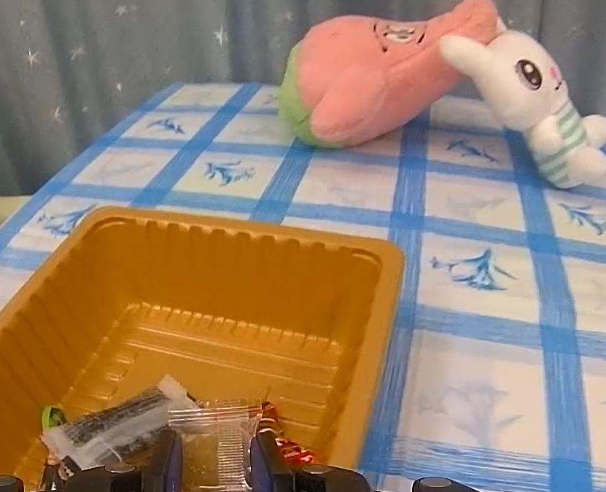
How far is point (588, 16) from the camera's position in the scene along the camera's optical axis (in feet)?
2.02

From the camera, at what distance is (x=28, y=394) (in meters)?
0.28

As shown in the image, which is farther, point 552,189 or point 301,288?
point 552,189

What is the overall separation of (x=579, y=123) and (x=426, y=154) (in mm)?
165

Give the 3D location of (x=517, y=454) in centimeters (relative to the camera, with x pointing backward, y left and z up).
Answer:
(-27.2, -12.3, -11.0)

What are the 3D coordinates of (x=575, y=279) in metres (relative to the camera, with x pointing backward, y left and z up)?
(-0.390, -0.215, -0.020)

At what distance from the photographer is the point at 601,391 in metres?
0.30

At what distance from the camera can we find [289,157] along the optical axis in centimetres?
54.9

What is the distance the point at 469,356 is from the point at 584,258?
6.42 inches

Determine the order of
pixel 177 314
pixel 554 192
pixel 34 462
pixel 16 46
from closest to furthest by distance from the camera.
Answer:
pixel 34 462 → pixel 177 314 → pixel 554 192 → pixel 16 46

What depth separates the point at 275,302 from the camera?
0.35 metres

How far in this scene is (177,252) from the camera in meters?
0.35

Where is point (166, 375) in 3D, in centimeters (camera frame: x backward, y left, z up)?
(-29.9, 7.7, -7.4)

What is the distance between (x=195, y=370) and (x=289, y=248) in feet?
0.31

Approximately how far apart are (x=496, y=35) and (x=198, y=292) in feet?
1.22

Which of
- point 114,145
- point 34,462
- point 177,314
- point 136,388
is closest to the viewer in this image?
point 34,462

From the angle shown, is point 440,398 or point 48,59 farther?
point 48,59

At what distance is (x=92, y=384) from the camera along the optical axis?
12.40 inches

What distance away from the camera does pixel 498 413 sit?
0.969 feet

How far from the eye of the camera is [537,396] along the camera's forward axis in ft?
1.00

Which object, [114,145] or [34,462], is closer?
[34,462]

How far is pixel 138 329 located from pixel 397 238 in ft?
0.69

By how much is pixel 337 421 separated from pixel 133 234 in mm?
200
